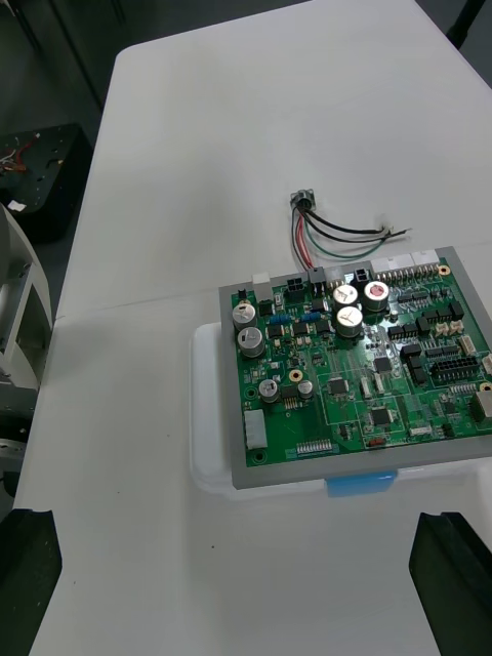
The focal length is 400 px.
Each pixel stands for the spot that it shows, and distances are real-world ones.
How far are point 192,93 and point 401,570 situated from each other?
2.927ft

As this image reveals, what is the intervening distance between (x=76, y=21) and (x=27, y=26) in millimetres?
411

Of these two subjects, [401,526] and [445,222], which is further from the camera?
[445,222]

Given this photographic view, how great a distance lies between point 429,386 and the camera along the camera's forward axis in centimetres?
26.2

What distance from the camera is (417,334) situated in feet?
0.93

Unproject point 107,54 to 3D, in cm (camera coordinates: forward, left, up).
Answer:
(290.2, 97.1, 200.1)

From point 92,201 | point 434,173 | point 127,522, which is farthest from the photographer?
point 92,201

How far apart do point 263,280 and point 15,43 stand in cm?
421.2

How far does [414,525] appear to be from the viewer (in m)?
0.35

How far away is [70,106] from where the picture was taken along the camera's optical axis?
248.8 cm

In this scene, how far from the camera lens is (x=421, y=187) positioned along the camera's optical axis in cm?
56.7

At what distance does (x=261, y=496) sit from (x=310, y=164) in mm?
502

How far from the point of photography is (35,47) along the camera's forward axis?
311.5 centimetres

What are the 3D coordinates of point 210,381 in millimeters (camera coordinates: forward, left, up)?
(328, 24, -43)

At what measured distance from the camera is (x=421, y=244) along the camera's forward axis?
510 mm

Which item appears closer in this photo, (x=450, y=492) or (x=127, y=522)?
(x=450, y=492)

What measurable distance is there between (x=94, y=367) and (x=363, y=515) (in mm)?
338

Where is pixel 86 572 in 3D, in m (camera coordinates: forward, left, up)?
(0.366, 0.141, -0.223)

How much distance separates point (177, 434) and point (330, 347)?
21.1 cm

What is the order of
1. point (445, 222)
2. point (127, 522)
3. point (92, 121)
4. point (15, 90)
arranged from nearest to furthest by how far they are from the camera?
1. point (127, 522)
2. point (445, 222)
3. point (92, 121)
4. point (15, 90)

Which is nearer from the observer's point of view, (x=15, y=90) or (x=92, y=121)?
(x=92, y=121)

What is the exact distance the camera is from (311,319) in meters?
0.30

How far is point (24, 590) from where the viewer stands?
3.19 inches
